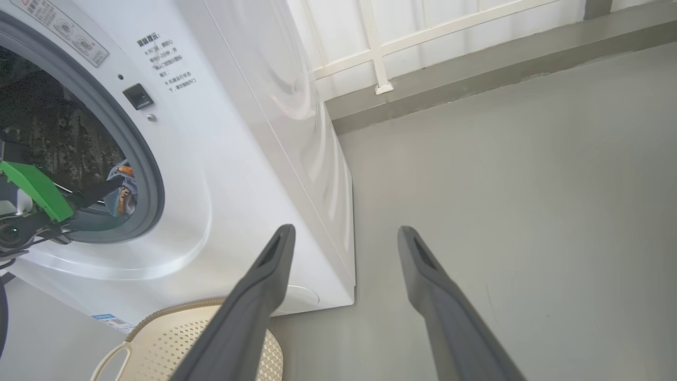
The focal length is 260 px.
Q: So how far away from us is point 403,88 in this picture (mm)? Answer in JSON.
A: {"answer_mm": 948}
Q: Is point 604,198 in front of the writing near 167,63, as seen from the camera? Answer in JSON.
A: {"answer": false}
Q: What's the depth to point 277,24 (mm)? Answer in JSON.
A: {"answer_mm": 391}
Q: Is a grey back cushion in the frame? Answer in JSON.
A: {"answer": false}
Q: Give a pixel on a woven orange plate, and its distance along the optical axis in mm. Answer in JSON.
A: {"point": null, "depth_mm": null}
